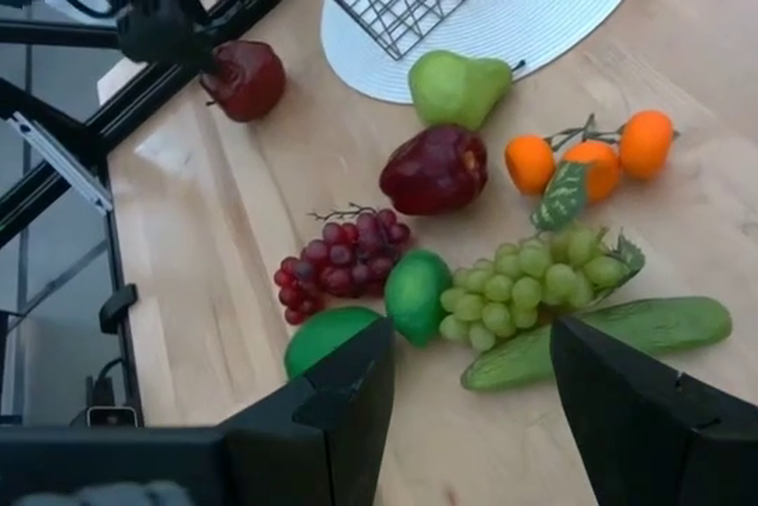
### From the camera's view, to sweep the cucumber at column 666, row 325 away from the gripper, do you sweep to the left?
no

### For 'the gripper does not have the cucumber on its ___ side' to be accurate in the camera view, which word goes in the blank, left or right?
left

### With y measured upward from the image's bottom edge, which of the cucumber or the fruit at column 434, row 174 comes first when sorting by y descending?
the fruit

